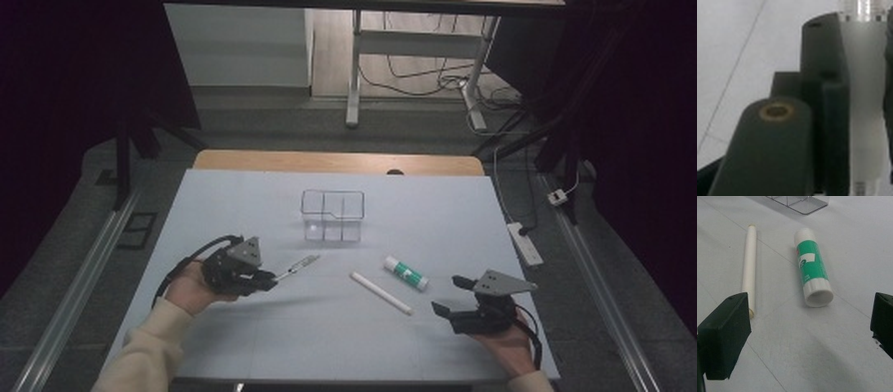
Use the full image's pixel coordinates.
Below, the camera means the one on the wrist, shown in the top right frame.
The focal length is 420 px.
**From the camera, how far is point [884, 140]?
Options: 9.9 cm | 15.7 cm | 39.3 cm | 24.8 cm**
9.9 cm

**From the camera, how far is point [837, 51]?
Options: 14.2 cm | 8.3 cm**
8.3 cm

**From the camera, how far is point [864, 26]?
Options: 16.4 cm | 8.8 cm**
8.8 cm

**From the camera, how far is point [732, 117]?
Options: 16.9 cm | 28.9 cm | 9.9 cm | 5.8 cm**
16.9 cm

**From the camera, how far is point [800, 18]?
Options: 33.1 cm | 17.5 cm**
17.5 cm

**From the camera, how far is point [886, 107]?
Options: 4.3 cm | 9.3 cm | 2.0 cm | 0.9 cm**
9.3 cm

